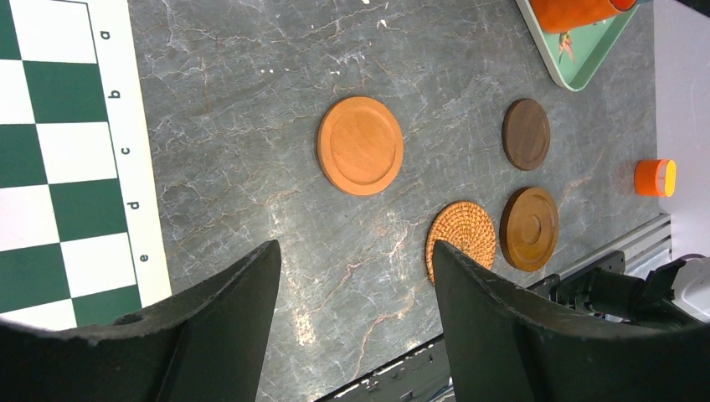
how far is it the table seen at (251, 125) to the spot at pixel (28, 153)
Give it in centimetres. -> About 13.8 cm.
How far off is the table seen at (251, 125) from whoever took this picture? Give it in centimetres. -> About 28.6 cm.
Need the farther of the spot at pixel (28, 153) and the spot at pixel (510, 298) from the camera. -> The spot at pixel (28, 153).
